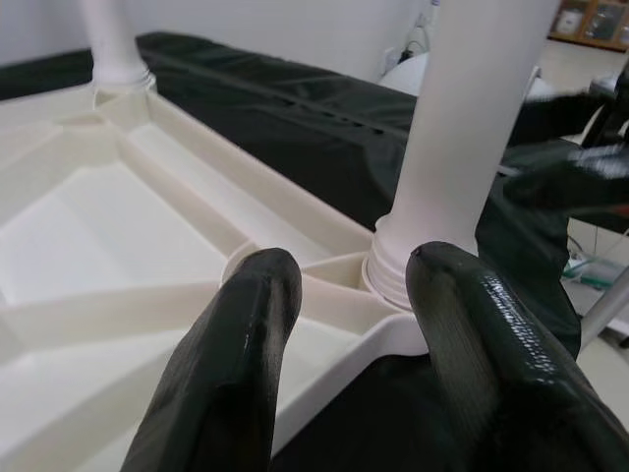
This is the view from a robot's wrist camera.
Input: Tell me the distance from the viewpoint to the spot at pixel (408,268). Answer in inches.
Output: 4.1 inches
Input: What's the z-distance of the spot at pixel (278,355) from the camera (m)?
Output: 0.075 meters
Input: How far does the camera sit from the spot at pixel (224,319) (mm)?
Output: 66 millimeters
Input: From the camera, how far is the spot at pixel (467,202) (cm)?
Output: 14.9 centimeters
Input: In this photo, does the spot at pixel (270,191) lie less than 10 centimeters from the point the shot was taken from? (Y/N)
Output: N
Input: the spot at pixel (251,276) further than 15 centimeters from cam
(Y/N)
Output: N
